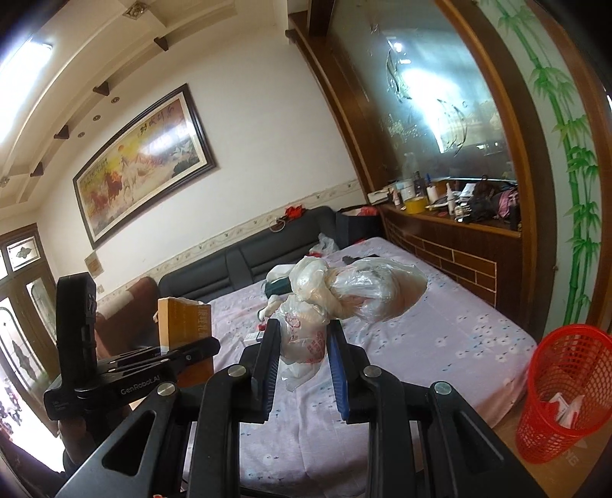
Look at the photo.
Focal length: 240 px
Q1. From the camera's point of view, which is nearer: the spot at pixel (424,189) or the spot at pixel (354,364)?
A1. The spot at pixel (354,364).

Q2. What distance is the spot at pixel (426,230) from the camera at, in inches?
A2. ~33.5 inches.

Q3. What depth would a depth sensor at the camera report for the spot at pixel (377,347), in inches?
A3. ~17.3 inches.

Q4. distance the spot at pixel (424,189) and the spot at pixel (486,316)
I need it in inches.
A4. ~29.7 inches.

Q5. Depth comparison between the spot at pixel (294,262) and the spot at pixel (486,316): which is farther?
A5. The spot at pixel (294,262).

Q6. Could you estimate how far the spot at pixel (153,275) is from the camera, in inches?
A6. ~85.2 inches.

